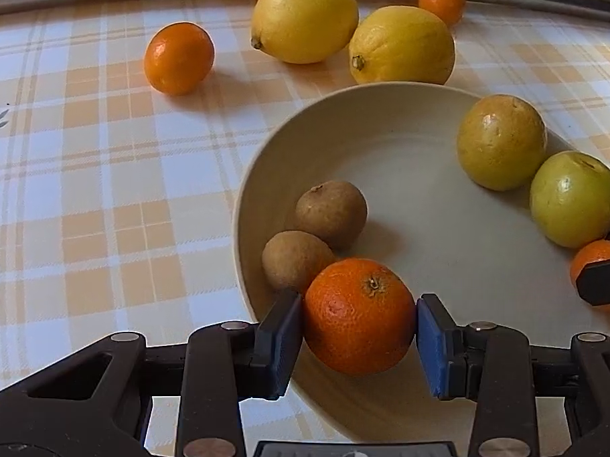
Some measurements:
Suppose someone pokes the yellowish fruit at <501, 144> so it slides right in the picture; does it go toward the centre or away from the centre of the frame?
away from the centre
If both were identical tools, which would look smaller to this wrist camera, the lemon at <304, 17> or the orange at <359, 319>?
the lemon
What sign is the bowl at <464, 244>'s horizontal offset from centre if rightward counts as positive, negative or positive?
positive
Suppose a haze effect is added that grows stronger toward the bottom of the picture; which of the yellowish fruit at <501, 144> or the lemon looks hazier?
the yellowish fruit
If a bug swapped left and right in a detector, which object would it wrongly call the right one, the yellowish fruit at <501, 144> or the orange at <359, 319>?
the orange
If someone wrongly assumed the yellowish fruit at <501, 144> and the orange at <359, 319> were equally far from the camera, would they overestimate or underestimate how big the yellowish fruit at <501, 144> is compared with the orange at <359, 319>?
underestimate
